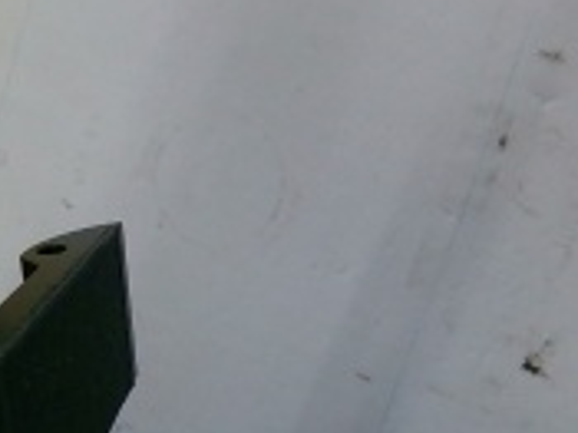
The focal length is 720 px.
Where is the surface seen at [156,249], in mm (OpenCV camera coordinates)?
(-49, 13, 270)

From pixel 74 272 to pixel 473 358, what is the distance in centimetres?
17.9

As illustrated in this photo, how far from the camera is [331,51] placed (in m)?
0.253

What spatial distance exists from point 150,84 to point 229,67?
3.1cm

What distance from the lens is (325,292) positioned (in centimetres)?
25.4

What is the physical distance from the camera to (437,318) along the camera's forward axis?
244 mm

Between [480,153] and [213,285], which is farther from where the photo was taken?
[213,285]

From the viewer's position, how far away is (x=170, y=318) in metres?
0.268

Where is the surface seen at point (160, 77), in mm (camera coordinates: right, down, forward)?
(-47, -51, 269)

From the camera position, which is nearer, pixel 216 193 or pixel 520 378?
pixel 520 378

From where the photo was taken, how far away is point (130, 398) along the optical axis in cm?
27.3

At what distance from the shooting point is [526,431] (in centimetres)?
23.6

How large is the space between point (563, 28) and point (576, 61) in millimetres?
12

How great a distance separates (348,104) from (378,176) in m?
0.027

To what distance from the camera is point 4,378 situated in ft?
0.232

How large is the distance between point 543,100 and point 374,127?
0.057 metres

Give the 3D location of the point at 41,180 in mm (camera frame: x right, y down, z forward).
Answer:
(-95, -14, 282)

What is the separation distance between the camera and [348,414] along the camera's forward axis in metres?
0.252

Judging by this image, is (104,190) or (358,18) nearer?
(358,18)

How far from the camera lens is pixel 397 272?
0.247 metres

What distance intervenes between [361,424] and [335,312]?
0.135 ft
